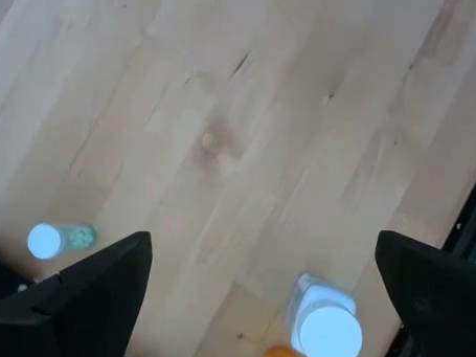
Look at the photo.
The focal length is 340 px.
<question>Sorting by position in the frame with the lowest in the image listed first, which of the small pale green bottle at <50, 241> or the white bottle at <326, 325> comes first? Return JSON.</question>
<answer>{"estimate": "the white bottle"}</answer>
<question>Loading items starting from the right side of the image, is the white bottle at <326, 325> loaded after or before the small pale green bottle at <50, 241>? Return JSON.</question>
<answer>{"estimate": "before"}</answer>
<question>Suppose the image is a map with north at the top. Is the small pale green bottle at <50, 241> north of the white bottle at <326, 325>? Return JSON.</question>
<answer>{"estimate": "yes"}</answer>
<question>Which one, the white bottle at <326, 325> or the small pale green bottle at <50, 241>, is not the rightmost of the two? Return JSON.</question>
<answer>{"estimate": "the small pale green bottle"}</answer>
